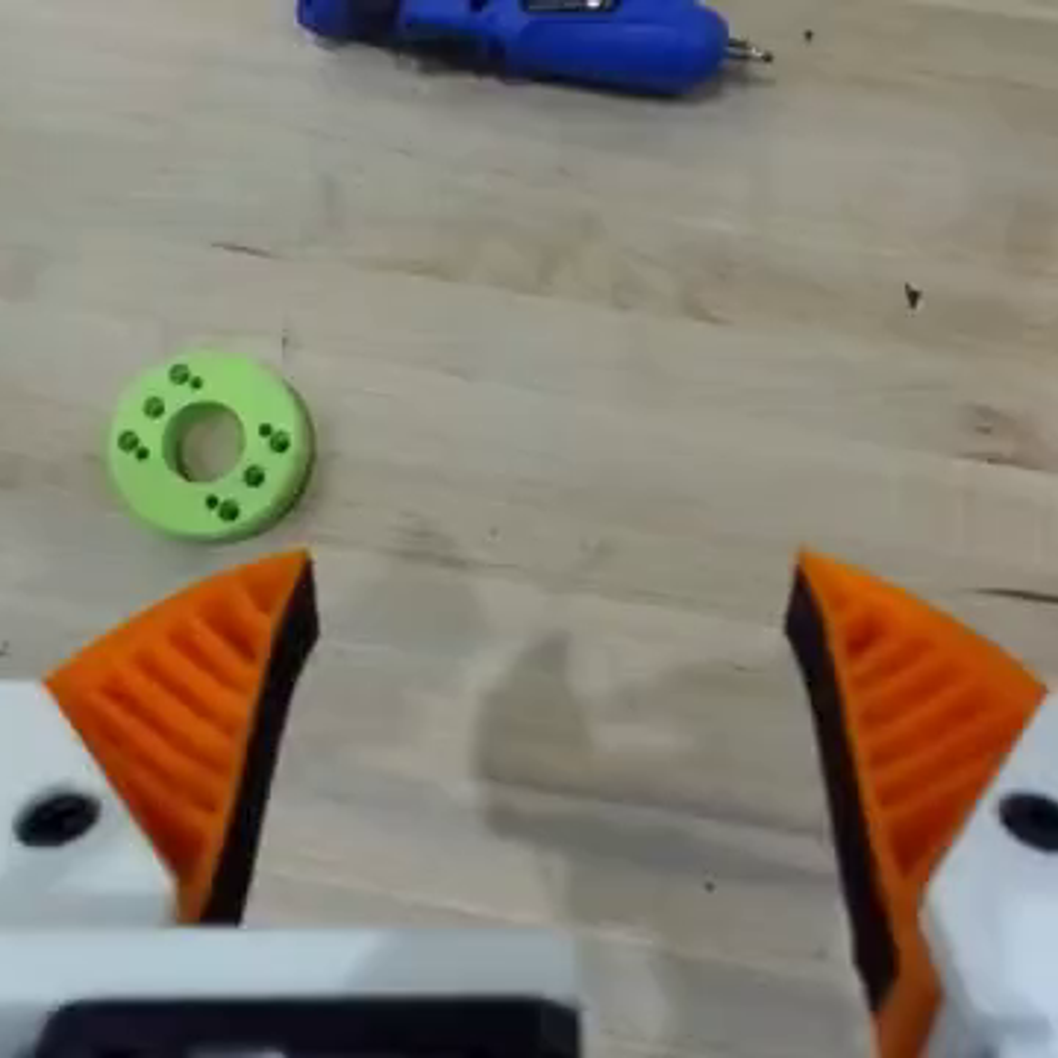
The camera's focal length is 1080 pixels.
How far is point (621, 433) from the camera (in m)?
0.49
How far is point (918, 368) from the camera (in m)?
0.49
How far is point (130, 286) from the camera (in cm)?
51.5
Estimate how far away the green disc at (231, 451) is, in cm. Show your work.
Physical span ≈ 9.0 cm
Opposite edges: (114, 422), (308, 471)
Apparent span = √((308 - 114)² + (471 - 422)²) = 200 px
Depth = focal length × physical span / apparent span = 1080 × 9.0 / 200 = 48.6 cm
